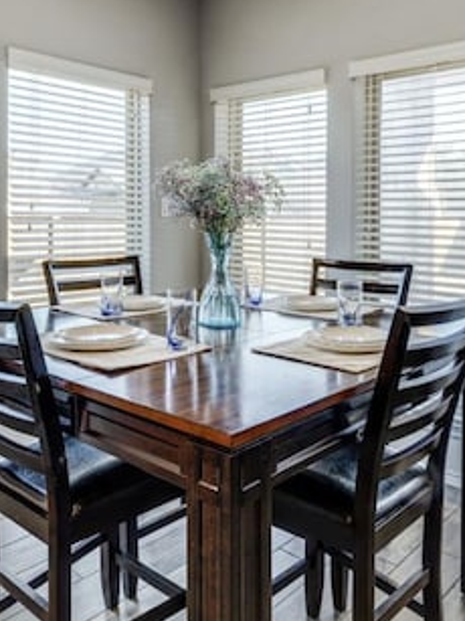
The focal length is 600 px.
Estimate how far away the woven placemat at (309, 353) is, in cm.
159.8
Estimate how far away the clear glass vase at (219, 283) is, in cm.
202.0
